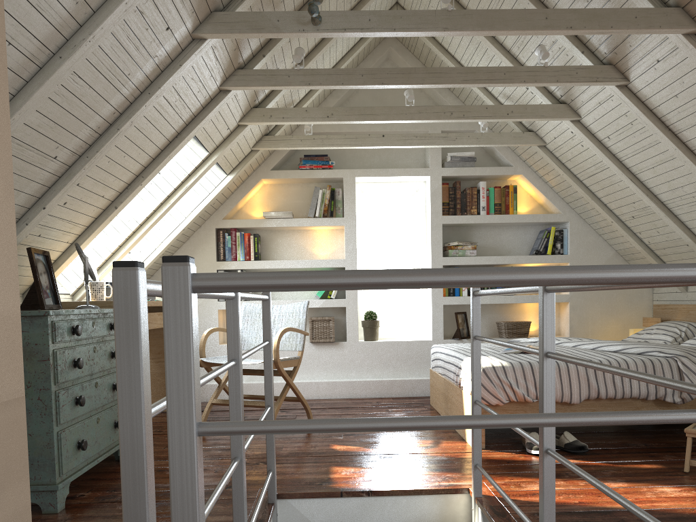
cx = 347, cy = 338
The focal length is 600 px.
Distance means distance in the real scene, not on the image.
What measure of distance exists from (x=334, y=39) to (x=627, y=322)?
10.4 feet

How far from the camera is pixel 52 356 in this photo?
224cm

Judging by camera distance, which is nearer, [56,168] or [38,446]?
[38,446]

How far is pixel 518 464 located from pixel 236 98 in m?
2.45

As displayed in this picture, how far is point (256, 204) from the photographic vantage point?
4984 millimetres

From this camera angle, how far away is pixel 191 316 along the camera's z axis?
0.67m

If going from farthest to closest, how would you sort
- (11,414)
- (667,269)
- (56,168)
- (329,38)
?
1. (329,38)
2. (56,168)
3. (11,414)
4. (667,269)

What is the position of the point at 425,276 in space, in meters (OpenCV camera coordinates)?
(0.09, -0.07, 0.68)

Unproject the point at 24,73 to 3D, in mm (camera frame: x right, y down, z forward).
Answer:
(-1005, -824, 1859)

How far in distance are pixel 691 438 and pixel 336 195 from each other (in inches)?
124

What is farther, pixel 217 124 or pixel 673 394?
pixel 217 124

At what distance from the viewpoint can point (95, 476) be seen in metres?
2.75

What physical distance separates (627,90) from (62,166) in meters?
2.79

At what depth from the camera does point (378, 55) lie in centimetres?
474

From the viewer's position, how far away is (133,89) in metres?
2.42

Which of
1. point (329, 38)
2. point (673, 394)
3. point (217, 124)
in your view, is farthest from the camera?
point (329, 38)

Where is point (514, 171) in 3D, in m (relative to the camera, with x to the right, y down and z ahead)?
(1.34, -1.35, 4.82)

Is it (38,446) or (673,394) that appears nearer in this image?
(38,446)

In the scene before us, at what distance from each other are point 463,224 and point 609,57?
6.41 ft

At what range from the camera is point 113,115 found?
8.05 ft

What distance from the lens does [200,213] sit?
14.2 ft

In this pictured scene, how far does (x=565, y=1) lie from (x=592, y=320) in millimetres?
2642

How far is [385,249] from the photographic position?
17.0 ft
